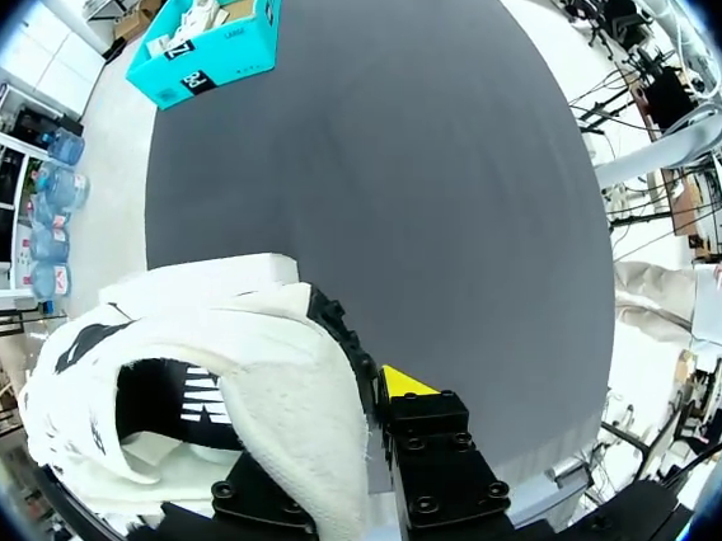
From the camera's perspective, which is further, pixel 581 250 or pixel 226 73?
pixel 581 250

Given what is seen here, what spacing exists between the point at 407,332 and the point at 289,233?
0.24 metres

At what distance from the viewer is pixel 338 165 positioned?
0.41 metres

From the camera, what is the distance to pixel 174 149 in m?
0.40

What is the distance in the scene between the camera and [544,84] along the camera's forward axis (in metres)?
0.42

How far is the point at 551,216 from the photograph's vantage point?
0.41 metres

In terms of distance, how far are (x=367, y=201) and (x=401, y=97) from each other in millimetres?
216

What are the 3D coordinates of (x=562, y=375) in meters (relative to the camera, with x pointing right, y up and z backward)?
(0.418, -0.220, -0.411)

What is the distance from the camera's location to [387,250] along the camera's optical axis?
40.6cm

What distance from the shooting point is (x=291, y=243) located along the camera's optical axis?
404 mm

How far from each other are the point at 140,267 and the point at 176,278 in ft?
0.83

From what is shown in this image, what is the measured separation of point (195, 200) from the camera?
15.79 inches

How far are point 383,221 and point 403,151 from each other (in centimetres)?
12.6

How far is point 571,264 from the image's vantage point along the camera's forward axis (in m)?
0.41

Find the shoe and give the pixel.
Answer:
(212,387)

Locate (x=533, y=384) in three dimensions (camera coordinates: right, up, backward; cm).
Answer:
(33.3, -22.2, -40.9)

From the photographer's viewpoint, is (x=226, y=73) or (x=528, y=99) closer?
(x=226, y=73)
